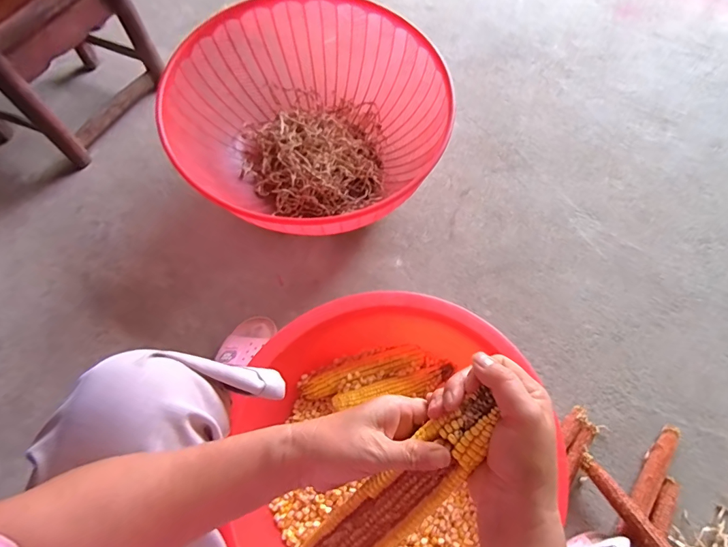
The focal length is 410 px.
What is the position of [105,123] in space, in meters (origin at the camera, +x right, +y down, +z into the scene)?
(-0.634, -0.367, 1.118)

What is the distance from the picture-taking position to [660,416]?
726mm

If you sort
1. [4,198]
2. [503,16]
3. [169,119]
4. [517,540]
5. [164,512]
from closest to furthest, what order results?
[517,540] → [164,512] → [169,119] → [4,198] → [503,16]

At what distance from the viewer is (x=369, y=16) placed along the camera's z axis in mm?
987

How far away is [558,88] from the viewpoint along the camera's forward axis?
1202mm

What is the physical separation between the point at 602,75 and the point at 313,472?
1415mm

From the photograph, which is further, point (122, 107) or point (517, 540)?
point (122, 107)

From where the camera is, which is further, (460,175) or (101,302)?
(460,175)

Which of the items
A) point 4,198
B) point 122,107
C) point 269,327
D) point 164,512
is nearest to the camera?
point 164,512

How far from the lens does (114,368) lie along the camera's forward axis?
0.366 metres

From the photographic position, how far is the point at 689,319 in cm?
82.7

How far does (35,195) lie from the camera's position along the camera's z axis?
1.047m

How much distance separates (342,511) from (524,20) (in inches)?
61.56

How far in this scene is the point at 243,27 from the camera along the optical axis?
100.0 cm

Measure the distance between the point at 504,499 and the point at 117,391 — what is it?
1.027 feet

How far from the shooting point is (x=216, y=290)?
895 millimetres

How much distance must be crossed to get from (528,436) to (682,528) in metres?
0.669

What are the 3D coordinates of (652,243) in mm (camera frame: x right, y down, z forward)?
(695, -70, 925)

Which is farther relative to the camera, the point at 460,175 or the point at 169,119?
the point at 460,175

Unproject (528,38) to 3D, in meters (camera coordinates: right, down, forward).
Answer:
(0.539, -0.753, 1.322)

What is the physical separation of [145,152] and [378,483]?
1070 millimetres

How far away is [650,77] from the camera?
1207 mm

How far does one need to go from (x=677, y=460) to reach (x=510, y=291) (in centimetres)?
44.7
